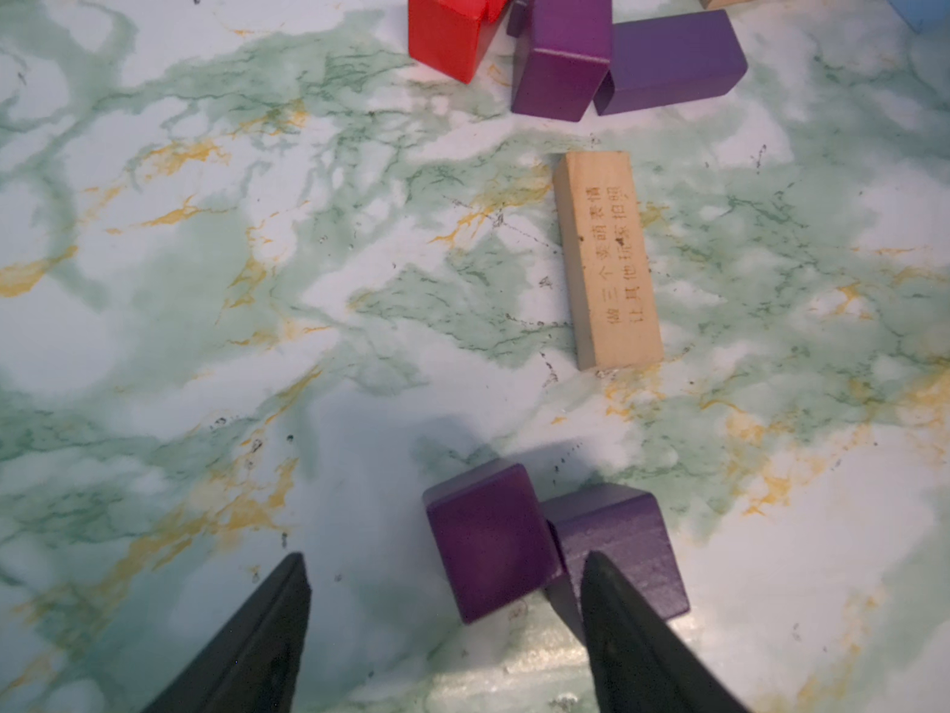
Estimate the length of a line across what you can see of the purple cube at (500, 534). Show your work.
True size ≈ 2.9 cm
Opposite edges: (441, 558), (543, 517)
Size in pixels = √((543 - 441)² + (558 - 517)²) = 110 px
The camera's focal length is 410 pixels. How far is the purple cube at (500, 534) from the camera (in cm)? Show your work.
Depth = focal length · true size / size in pixels = 410 · 2.9 / 110 = 10.8 cm
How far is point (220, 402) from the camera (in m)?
0.14
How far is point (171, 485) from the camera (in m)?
0.13
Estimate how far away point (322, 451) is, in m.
0.14
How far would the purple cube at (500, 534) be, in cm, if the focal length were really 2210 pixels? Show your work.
Depth = focal length · true size / size in pixels = 2210 · 2.9 / 110 = 58.3 cm
